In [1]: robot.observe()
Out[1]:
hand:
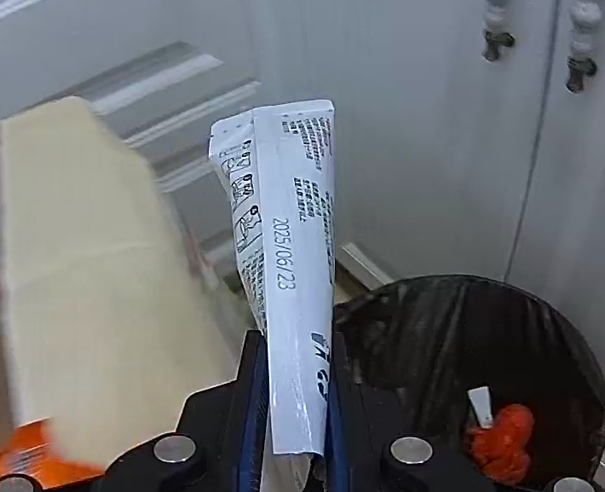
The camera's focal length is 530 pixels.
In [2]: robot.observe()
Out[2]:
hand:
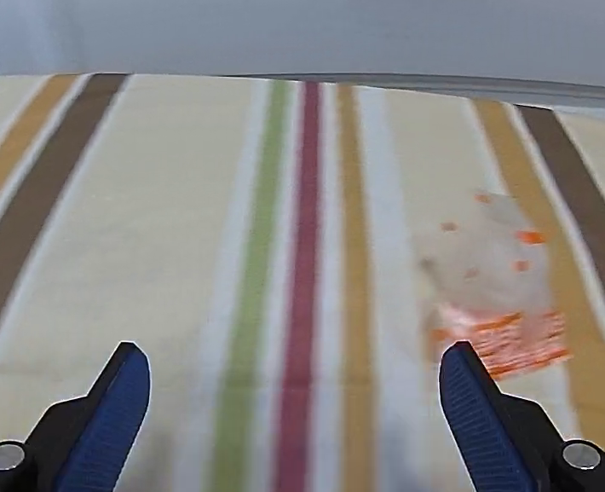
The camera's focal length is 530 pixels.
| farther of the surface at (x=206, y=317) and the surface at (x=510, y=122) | the surface at (x=510, y=122) |
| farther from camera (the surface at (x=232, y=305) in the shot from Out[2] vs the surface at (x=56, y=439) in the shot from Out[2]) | the surface at (x=232, y=305) in the shot from Out[2] |
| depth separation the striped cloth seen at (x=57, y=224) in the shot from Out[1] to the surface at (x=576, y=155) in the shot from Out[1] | 125 mm |
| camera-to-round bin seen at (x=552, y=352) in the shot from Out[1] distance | 466 mm |
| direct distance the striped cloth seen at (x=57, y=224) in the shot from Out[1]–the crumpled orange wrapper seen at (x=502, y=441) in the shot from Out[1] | 441 mm |
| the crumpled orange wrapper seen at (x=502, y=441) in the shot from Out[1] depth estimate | 471 mm |
